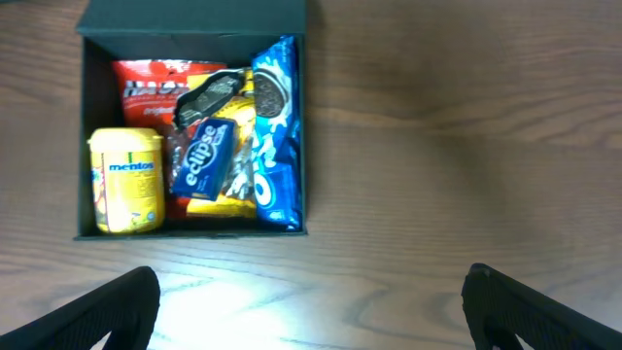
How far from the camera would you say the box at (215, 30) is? approx. 27.4 cm
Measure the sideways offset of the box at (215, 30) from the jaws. 8.3 cm to the left
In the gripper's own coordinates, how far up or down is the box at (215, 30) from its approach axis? 7.1 cm up
